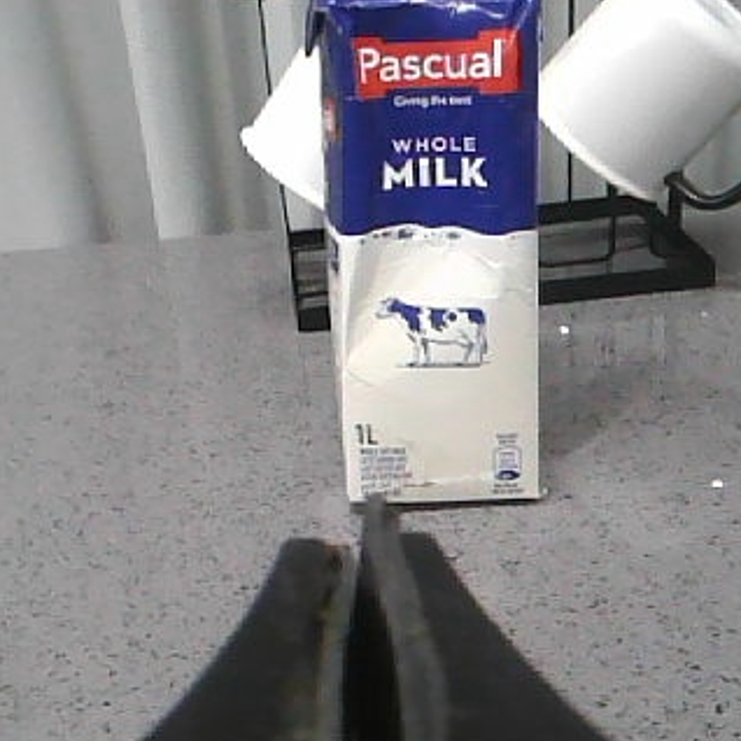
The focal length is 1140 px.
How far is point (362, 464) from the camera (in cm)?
43.4
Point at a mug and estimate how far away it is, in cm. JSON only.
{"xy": [667, 59], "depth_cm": 53.6}
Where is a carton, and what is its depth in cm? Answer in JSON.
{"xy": [425, 19], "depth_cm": 36.7}
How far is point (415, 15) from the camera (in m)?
0.37
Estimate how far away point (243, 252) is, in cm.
73.8
